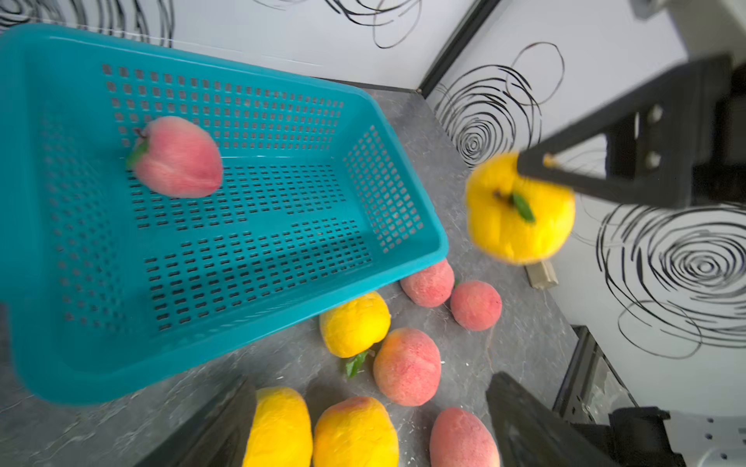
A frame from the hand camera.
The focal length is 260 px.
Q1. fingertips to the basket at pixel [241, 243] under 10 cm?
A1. No.

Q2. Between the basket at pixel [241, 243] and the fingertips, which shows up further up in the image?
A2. The basket at pixel [241, 243].

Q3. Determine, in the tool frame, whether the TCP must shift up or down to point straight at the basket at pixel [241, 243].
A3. Down.

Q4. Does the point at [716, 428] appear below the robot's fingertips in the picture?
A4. Yes.

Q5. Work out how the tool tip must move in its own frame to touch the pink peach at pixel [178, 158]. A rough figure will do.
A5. Left 18 cm, up 4 cm, forward 19 cm.

